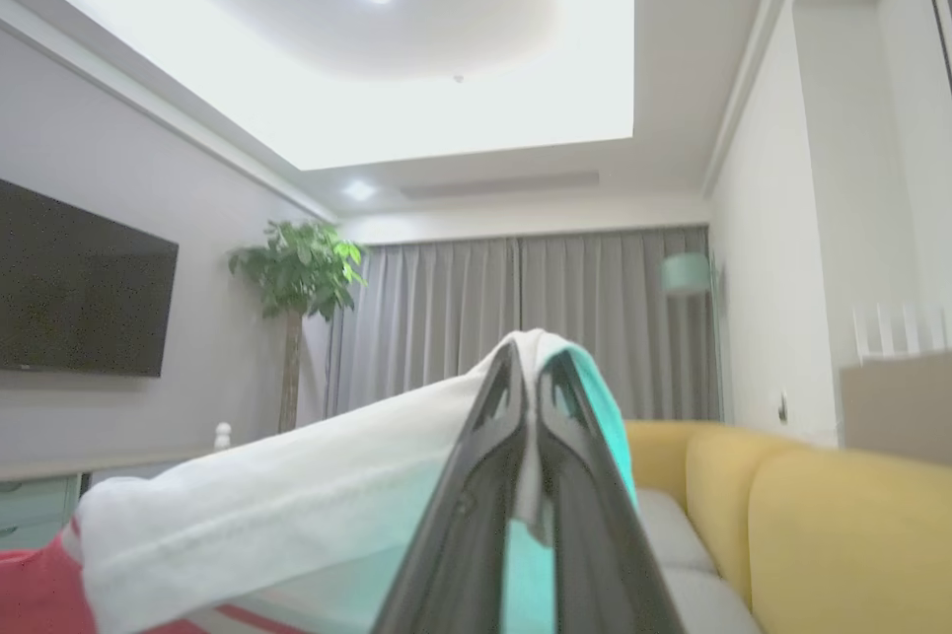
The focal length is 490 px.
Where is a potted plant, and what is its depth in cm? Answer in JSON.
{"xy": [296, 270], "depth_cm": 311.0}
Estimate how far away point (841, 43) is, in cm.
160.6
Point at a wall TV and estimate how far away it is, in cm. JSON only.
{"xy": [25, 279], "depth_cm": 181.9}
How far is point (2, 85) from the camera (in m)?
1.82
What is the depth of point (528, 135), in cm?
292.9
